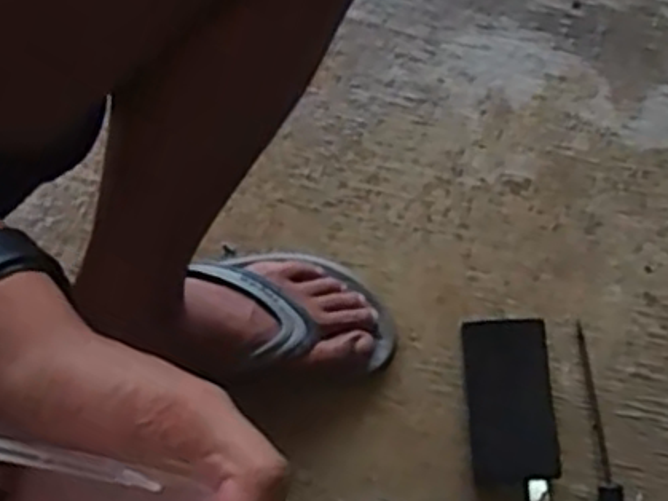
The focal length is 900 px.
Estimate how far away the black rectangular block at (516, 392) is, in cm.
76.4
